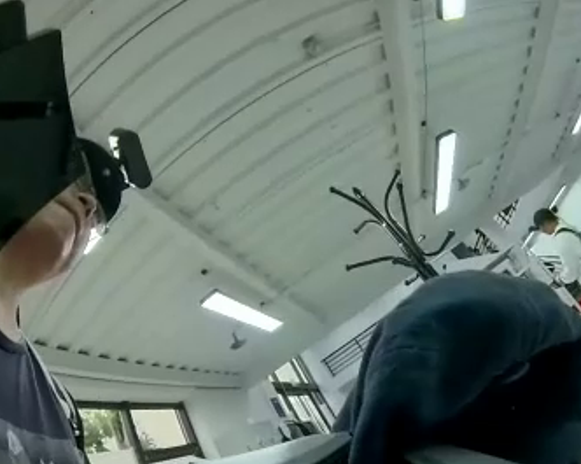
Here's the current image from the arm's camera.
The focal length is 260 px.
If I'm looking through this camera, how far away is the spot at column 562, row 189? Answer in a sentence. The depth at the spot at column 562, row 189 is 386 centimeters.
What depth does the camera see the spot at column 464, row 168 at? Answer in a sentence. The z-distance from the camera to the spot at column 464, row 168 is 286 centimeters.
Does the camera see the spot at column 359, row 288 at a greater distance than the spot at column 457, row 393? yep
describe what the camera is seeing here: A tilted view up into a room with a white ribbed ceiling and lit panels, with a person in dark headgear on the left, a rounded dark blue shape in front of a black coat rack, and another person far off on the right.
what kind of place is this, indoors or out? It's indoors, in a large white room with a high ribbed ceiling and windows.
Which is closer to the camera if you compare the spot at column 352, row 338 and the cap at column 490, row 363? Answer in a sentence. In the depth comparison of the spot at column 352, row 338 and the cap at column 490, row 363, the closer one is the cap at column 490, row 363.
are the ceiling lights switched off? No, the ceiling lights are on.
